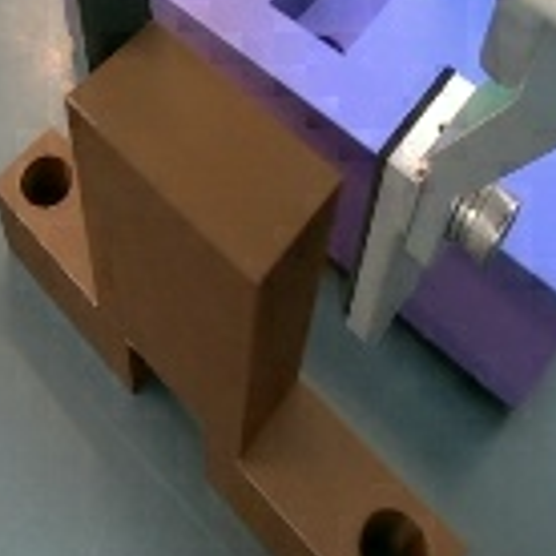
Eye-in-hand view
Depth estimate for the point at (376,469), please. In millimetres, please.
189 mm from the camera.
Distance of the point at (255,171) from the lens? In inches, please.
Maybe 5.5 in.
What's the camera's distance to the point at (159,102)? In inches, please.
Roughly 5.8 in.
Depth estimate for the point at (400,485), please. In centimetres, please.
Depth: 18.8 cm.
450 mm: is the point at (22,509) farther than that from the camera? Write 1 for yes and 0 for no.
0
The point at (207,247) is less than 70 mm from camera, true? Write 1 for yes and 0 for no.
0
